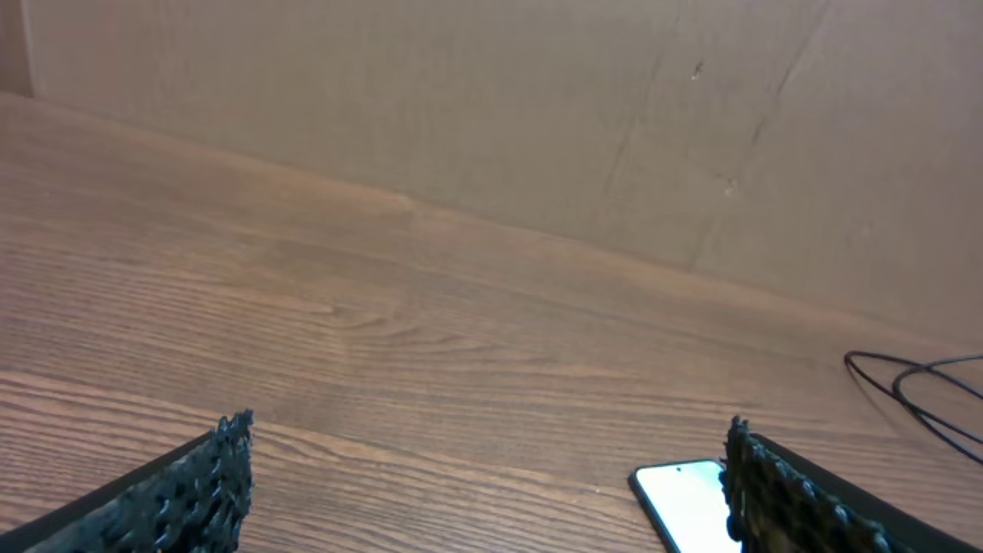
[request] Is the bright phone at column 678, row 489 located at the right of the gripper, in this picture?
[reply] Yes
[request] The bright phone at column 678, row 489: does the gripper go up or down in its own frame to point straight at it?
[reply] The gripper should go down.
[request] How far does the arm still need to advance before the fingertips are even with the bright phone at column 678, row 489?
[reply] That'd be 156 millimeters.
